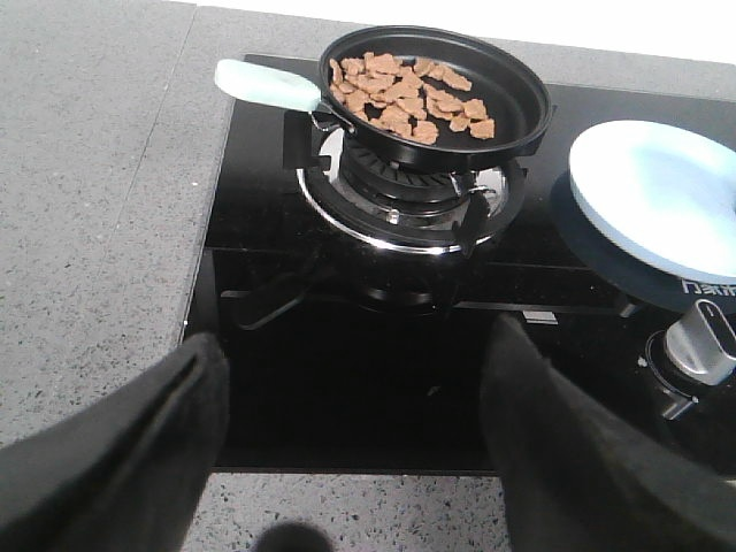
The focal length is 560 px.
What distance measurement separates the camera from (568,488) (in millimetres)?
84

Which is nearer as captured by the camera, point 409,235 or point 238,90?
point 238,90

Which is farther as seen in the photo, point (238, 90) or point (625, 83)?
point (625, 83)

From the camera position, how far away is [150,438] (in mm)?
80

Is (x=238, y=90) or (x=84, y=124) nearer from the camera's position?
(x=238, y=90)

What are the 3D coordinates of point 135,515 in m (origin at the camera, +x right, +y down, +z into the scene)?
(-0.032, 0.037, 0.078)

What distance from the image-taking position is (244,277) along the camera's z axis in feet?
1.20

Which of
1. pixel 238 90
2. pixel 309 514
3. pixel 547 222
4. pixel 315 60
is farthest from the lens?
pixel 315 60

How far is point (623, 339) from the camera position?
1.215 ft

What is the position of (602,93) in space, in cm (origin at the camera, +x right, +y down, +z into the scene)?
(24.6, -16.6, 60.0)

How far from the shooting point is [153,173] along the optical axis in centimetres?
42.9

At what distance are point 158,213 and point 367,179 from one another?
0.493 feet

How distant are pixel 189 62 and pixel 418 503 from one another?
44.7 centimetres

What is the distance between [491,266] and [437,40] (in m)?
0.19

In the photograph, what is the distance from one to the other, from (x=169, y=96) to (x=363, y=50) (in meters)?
0.18

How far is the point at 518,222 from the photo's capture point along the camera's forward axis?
1.435ft

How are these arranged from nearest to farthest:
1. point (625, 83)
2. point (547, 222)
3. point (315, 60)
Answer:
1. point (547, 222)
2. point (315, 60)
3. point (625, 83)

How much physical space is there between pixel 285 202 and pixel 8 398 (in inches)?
8.23

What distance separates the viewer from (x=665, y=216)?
18.03 inches

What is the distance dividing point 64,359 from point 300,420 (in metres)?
0.14

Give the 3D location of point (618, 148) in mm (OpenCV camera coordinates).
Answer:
(220, -90, 502)

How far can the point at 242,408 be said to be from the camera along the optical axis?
30.5cm

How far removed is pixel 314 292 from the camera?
36.4 centimetres
